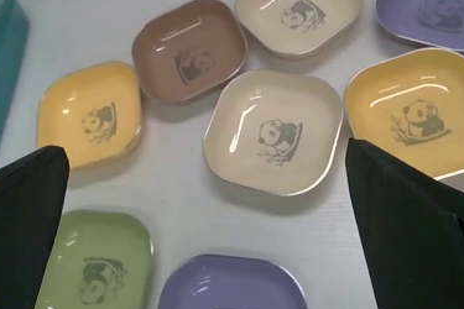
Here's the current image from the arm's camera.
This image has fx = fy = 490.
Someone sees this photo reflected in a mirror. Which half, left or right, should they look at to find the yellow plate located at (422, 105)?
=> left
If you covered the right half of this photo with your hand, would most of the yellow plate located at (422, 105) still be visible?
=> no
